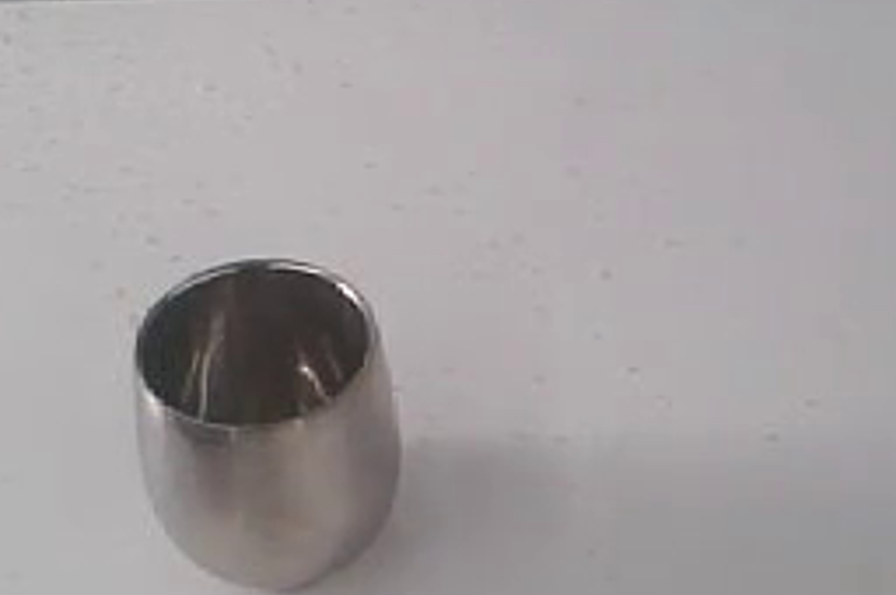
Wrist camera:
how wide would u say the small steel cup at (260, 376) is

7.1 centimetres

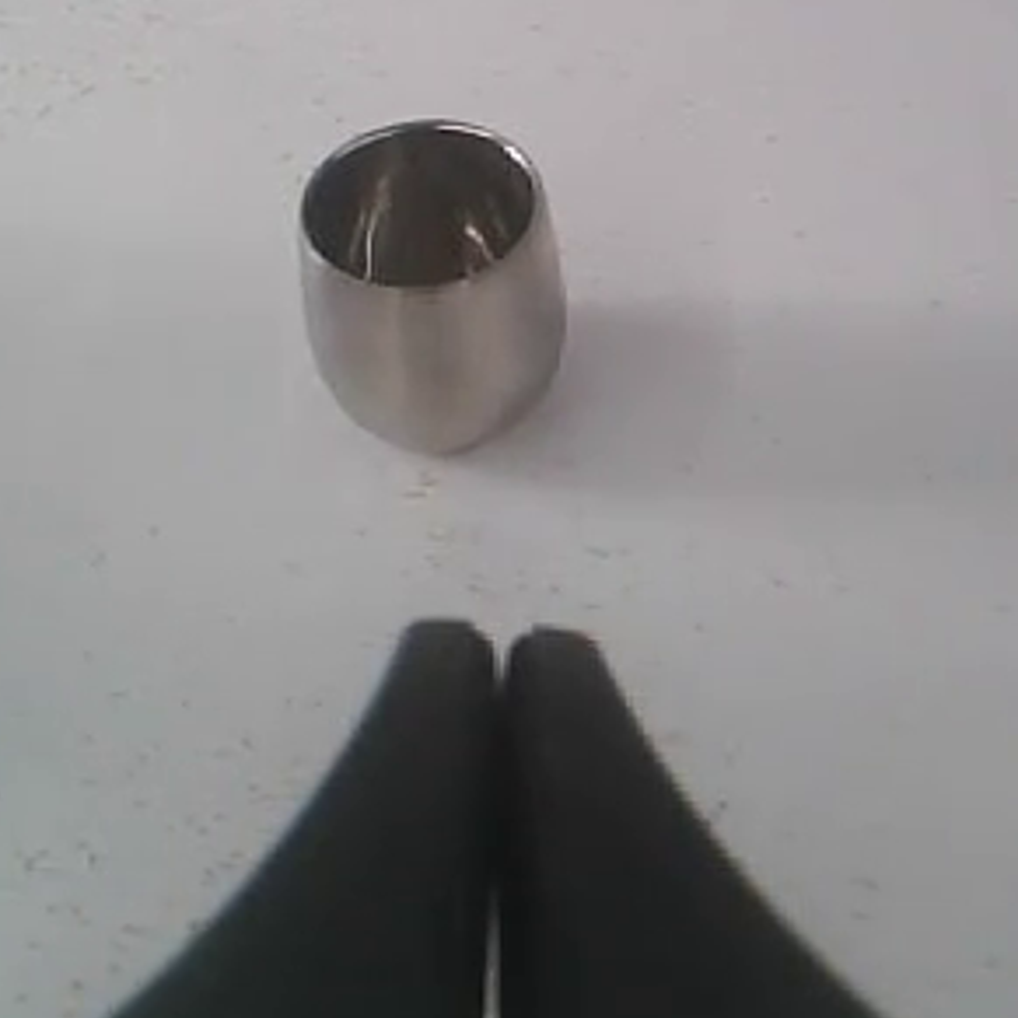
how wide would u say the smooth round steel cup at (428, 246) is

7.0 centimetres

